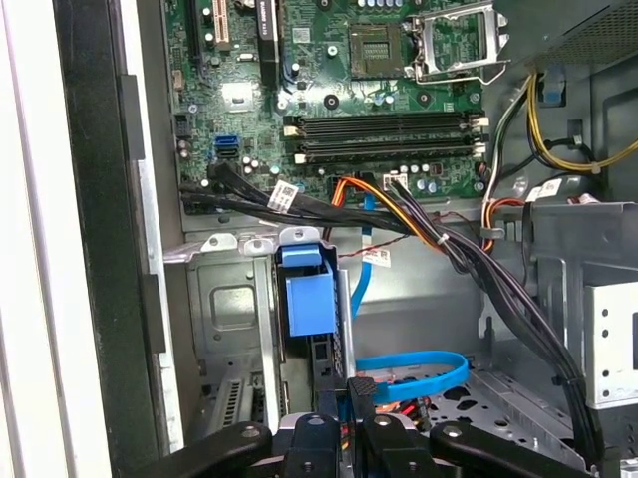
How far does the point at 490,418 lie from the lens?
26.2cm

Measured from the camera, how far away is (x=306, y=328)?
0.174m

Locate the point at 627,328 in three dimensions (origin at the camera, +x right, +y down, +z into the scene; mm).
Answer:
(149, 41, 188)

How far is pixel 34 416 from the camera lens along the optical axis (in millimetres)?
142

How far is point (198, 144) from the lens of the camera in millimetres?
296

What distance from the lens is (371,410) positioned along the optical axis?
0.125 meters

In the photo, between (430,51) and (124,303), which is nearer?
(124,303)

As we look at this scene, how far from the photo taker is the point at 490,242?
302 millimetres

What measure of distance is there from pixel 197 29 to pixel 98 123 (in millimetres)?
180

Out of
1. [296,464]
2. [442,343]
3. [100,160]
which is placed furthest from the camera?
[442,343]

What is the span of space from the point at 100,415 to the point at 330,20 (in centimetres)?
29.8

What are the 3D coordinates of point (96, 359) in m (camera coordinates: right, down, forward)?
(-0.084, 0.044, 0.149)

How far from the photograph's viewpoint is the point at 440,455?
4.11 inches

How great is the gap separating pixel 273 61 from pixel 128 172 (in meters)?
0.130

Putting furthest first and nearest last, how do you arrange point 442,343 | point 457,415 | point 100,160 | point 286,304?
point 442,343 > point 457,415 > point 286,304 > point 100,160

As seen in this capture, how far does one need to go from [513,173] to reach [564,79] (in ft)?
0.302

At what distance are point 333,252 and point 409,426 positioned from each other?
8.8 centimetres

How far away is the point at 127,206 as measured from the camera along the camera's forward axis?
146mm

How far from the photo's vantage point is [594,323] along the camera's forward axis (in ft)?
0.608

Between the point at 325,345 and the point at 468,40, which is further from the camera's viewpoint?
the point at 468,40

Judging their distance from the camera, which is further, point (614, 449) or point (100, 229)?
point (614, 449)

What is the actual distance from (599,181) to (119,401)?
0.378 m

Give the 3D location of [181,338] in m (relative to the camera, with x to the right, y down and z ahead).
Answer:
(-0.093, 0.065, 0.271)
